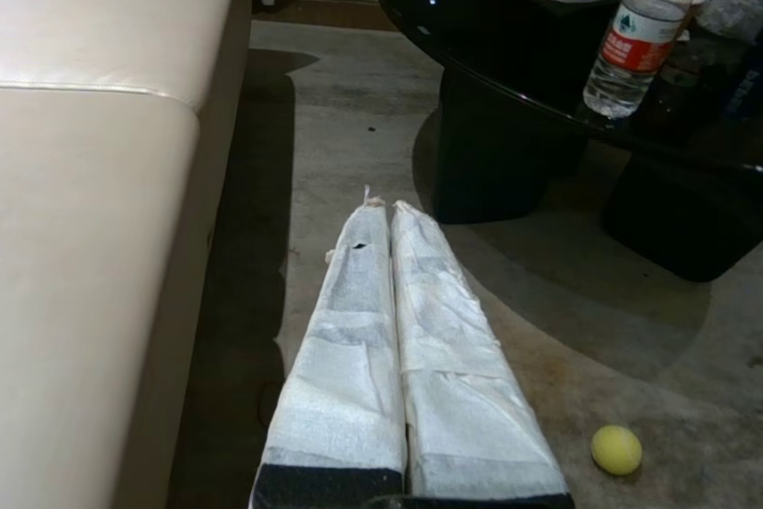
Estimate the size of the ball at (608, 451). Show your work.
Physical span ~ 7.0 cm
Opposite edges: (590, 451), (643, 451)
Span in the image = 643 - 590 = 53 px
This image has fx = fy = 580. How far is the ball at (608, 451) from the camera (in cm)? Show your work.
Depth = focal length * physical span / span in the image = 580 * 7.0 / 53 = 76.6 cm
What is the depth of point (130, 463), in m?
0.38
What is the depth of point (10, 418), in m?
0.34
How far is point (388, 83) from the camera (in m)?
1.60
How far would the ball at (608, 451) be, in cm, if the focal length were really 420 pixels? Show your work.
Depth = focal length * physical span / span in the image = 420 * 7.0 / 53 = 55.5 cm
